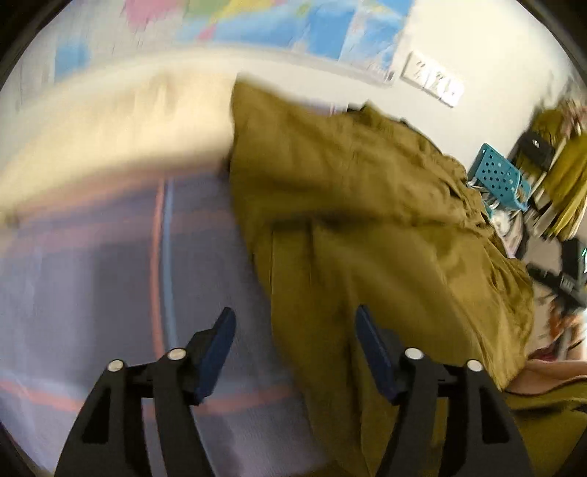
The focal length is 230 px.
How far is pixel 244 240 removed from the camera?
20.2cm

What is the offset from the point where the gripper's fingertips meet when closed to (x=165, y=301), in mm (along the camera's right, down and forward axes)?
(-101, 5, 19)

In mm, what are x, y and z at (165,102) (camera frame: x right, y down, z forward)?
(-141, -159, 173)

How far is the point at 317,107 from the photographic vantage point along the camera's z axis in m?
0.435

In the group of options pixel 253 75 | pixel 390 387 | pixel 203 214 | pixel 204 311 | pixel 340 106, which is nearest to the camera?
pixel 390 387

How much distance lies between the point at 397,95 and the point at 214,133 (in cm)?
50.0

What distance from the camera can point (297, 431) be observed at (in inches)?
4.53

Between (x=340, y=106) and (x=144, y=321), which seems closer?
(x=144, y=321)

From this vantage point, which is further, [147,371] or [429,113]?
[429,113]

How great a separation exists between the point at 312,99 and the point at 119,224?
1.478ft

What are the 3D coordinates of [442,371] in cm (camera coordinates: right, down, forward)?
(5.5, 4.6, 6.2)

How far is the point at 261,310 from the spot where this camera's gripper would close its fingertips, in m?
0.049

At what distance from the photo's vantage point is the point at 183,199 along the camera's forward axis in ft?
0.700

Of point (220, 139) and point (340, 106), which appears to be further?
point (340, 106)

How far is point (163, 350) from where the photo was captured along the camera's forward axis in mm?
126

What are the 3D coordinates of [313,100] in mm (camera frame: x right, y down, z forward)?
(40, -334, 422)

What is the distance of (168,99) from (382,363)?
11.31 inches

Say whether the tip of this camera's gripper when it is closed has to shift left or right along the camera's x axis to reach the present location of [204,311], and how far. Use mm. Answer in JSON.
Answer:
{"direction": "left", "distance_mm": 69}

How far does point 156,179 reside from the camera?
0.209m

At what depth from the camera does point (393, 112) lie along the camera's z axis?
0.475 meters

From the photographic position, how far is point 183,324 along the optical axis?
14.3 cm

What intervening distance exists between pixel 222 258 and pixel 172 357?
12.8cm

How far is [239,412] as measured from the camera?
0.116 m

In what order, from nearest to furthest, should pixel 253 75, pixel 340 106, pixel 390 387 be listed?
pixel 390 387 < pixel 253 75 < pixel 340 106

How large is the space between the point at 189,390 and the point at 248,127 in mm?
246

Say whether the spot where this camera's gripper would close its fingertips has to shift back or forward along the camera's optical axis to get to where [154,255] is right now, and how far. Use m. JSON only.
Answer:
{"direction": "forward", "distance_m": 0.038}

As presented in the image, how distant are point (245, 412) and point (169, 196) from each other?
0.711ft
